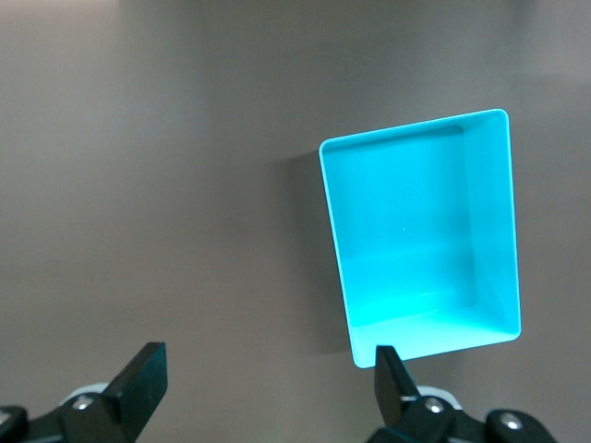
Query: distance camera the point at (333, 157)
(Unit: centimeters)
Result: ~51.0 cm
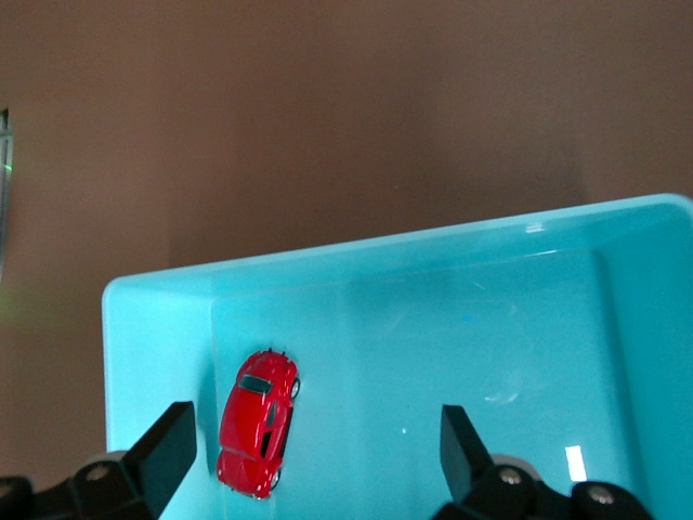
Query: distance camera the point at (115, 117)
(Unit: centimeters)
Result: ~35.7 cm
